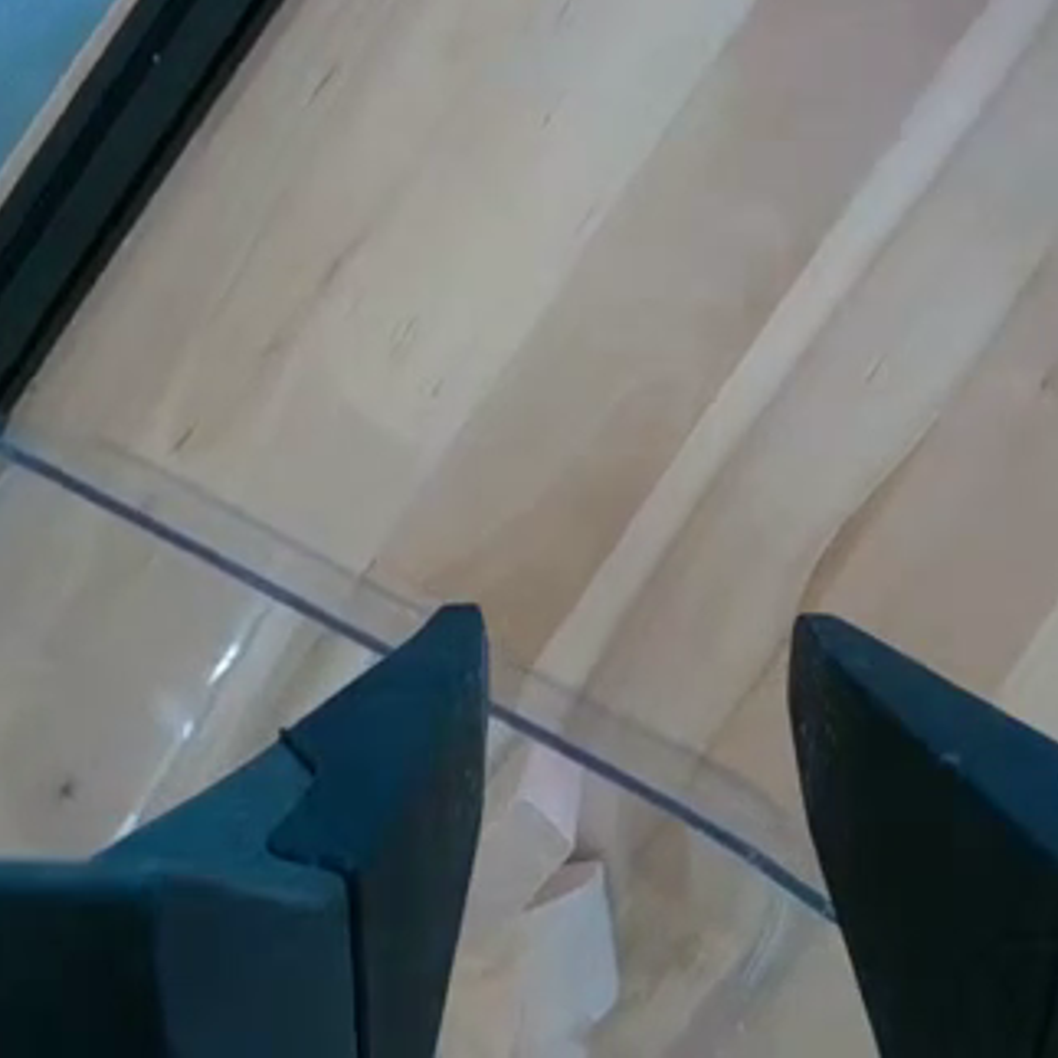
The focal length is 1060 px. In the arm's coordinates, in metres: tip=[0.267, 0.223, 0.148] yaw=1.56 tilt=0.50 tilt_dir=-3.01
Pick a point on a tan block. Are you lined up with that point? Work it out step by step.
Tan block: at (561, 902)
Going straight down, the gripper lands at: (634, 647)
Offset right in the picture ≈ -0.017 m
Offset up in the picture ≈ -0.060 m
Picture right, in the arm's axes = (cos(yaw), sin(yaw)) = (cos(1.56), sin(1.56)) = (0.011, 1.000)
Picture up, in the arm's axes = (-sin(yaw), cos(yaw)) = (-1.000, 0.011)
Move = offset right × picture right + offset up × picture up = -0.017 × (0.011, 1.000) + (-0.060) × (-1.000, 0.011) = (0.060, -0.018) m
New position = tip + move = (0.267, 0.223) + (0.060, -0.018) = (0.327, 0.205) m
Distance to move = √(0.060² + (-0.018)²) = 0.063 m
Lined up (within 0.02 m)? 0.063 ≥ 0.02, so no
